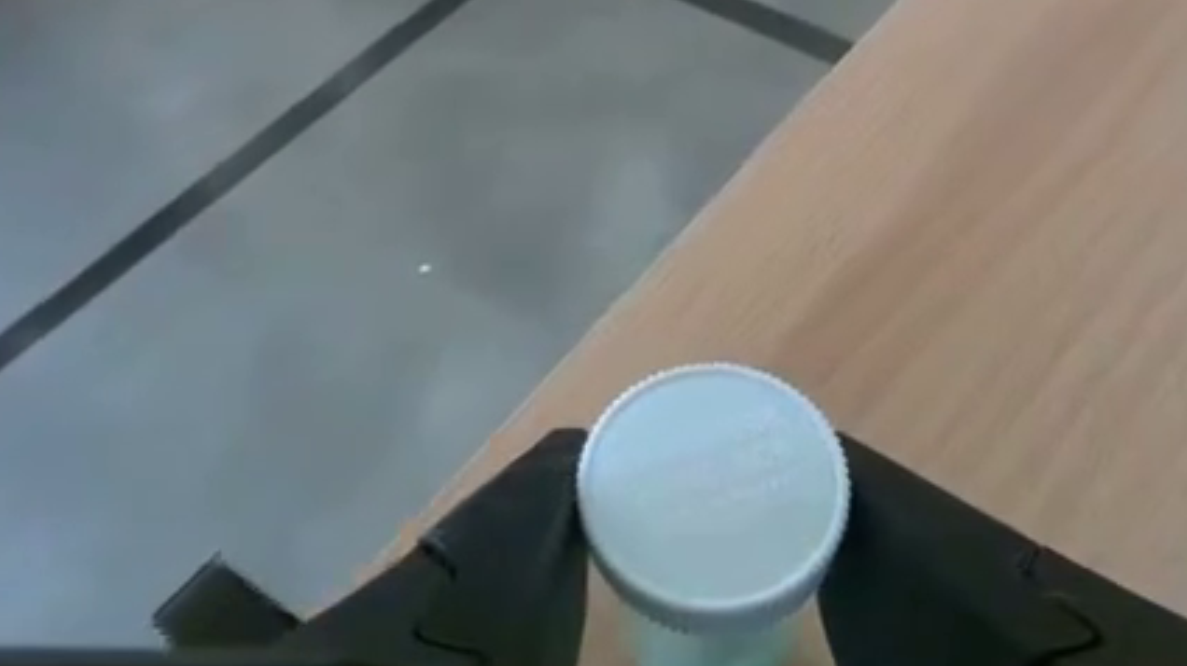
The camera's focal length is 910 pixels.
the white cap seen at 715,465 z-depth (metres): 0.088
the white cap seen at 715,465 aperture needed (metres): 0.026
